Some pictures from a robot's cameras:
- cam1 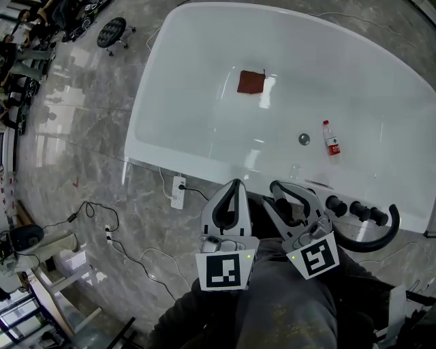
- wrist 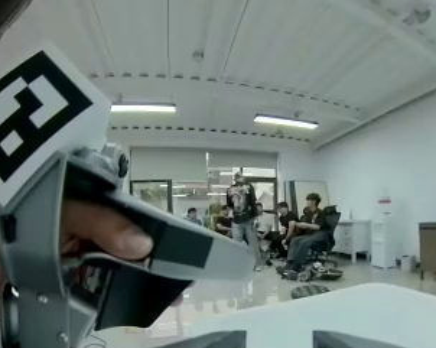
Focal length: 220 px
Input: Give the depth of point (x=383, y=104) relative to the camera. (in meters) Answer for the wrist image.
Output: 3.12 metres
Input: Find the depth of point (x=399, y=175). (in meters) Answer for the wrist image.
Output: 2.86 metres
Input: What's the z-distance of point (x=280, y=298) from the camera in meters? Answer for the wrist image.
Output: 1.99 metres
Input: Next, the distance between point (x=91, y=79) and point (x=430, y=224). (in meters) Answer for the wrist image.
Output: 4.93 metres
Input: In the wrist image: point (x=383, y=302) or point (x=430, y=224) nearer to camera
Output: point (x=383, y=302)
